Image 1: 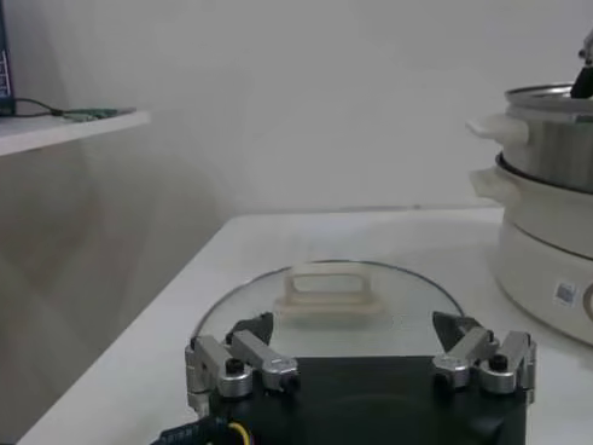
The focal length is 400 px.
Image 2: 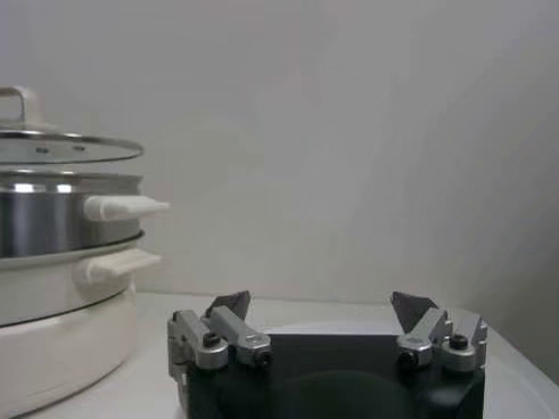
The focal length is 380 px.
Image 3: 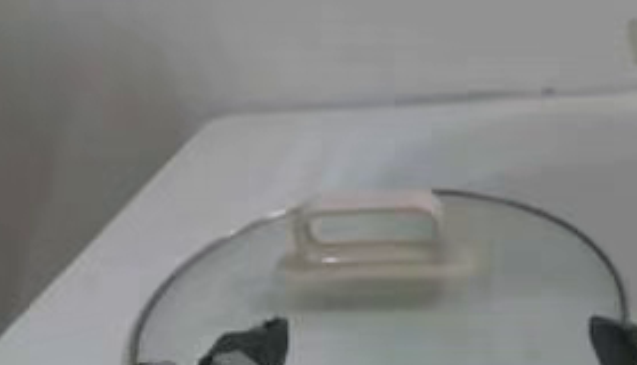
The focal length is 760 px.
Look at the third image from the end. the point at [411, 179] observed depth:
72 cm
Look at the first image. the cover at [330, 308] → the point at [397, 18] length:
49 cm
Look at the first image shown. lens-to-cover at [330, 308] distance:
40 cm
